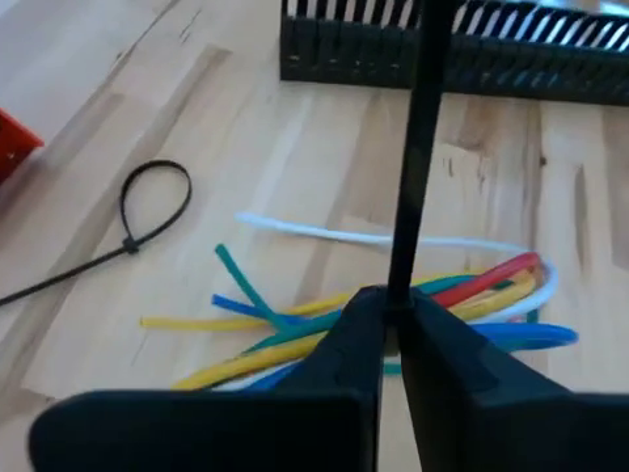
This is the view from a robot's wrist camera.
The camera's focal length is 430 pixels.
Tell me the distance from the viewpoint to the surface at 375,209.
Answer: 22.7 centimetres from the camera.
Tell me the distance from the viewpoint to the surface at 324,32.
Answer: 24.6 centimetres from the camera.
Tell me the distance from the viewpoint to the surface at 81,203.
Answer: 20.9 centimetres from the camera.
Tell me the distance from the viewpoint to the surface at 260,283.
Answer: 20.1 centimetres from the camera.
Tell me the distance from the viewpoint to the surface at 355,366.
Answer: 6.6 centimetres from the camera.
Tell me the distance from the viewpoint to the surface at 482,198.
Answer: 23.8 centimetres from the camera.
